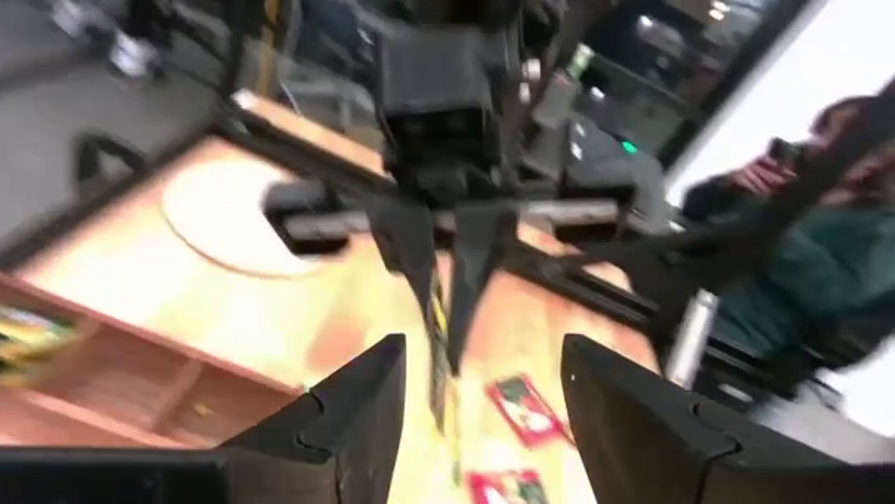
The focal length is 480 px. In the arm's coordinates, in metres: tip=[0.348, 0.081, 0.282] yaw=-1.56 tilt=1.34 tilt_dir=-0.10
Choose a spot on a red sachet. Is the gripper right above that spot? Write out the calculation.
Red sachet: at (508, 497)
Going straight down, the gripper lands: below the picture
Gap right in the picture ≈ 0.196 m
Gap up in the picture ≈ 0.157 m
Picture right, in the arm's axes = (cos(yaw), sin(yaw)) = (cos(-1.56), sin(-1.56)) = (0.011, -1.000)
Picture up, in the arm's axes = (-sin(yaw), cos(yaw)) = (1.000, 0.011)
Move = gap right · picture right + gap up · picture up = 0.196 · (0.011, -1.000) + 0.157 · (1.000, 0.011) = (0.159, -0.194) m
Target = tip + move = (0.348, 0.081) + (0.159, -0.194) = (0.507, -0.113) m
Distance to move = √(0.159² + (-0.194)²) = 0.251 m
Lined up (within 0.02 m)? 0.251 ≥ 0.02, so no
